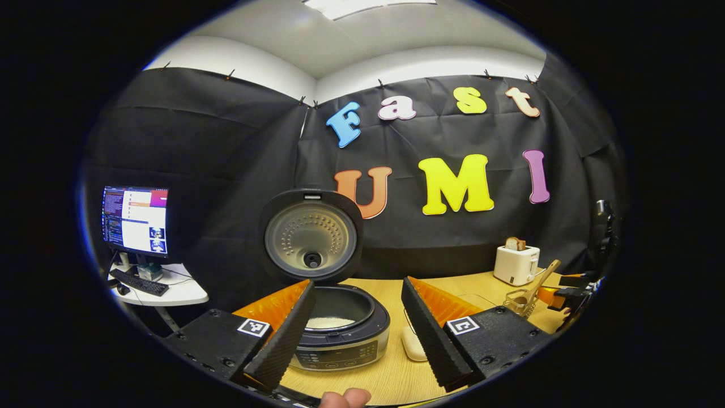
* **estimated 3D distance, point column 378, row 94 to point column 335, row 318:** 1.236 m
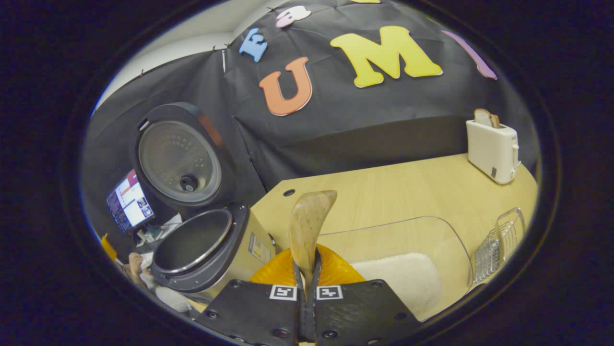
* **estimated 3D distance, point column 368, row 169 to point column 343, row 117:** 0.256 m
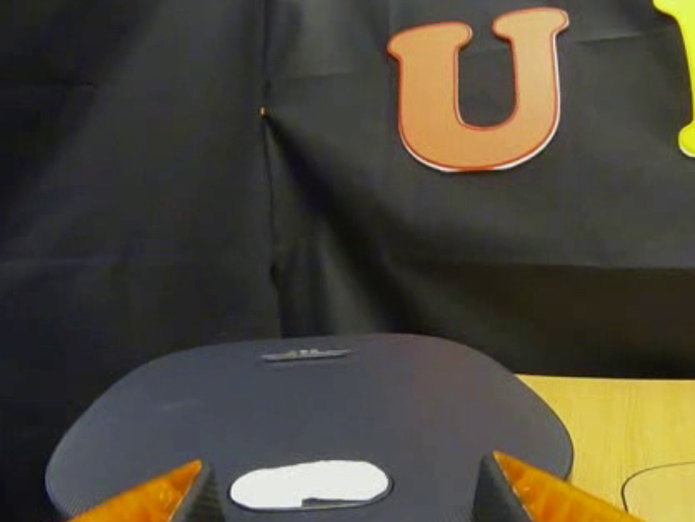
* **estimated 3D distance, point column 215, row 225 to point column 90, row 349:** 0.349 m
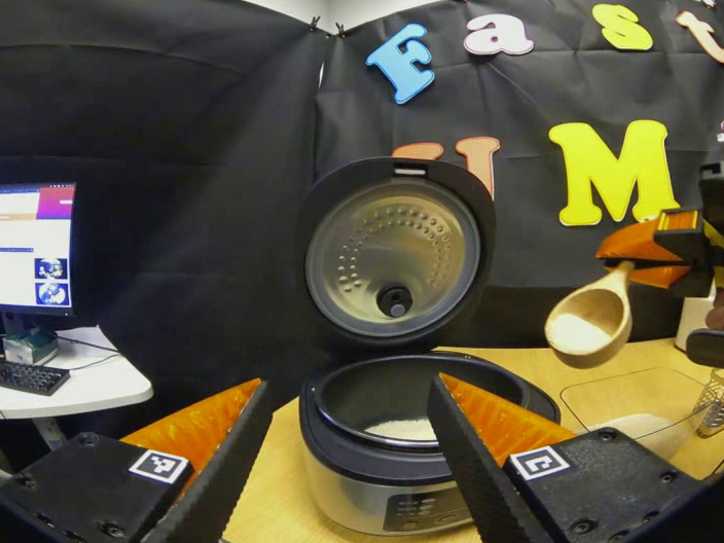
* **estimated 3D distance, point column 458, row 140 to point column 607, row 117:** 0.423 m
